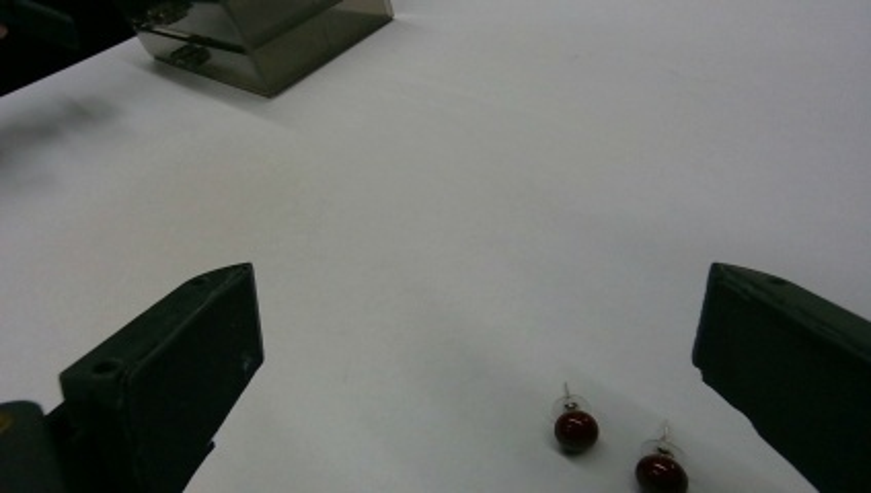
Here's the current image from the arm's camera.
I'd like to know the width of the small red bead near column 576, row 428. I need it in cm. 1.1 centimetres
